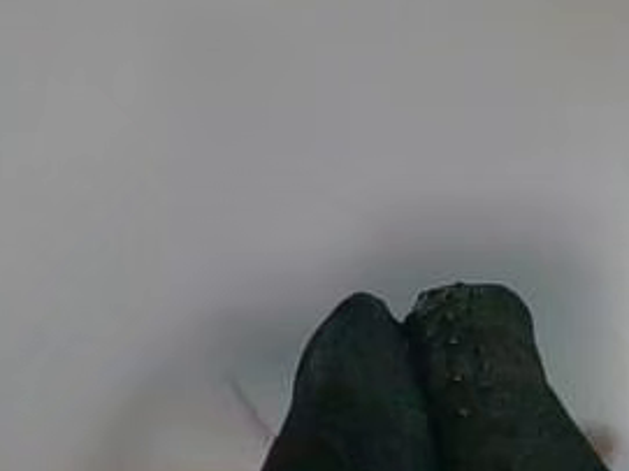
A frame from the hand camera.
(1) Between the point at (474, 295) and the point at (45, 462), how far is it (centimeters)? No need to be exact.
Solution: 10 cm
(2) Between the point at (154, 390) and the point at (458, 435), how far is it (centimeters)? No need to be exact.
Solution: 11 cm
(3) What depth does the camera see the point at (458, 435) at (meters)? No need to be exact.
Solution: 0.07 m
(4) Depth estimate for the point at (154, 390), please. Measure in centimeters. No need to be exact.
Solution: 17 cm
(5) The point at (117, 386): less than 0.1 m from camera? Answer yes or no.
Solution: no
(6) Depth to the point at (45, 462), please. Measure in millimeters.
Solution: 166 mm
